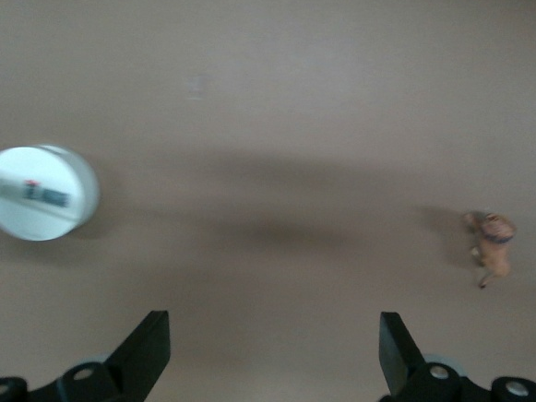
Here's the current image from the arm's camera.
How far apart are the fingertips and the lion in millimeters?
364
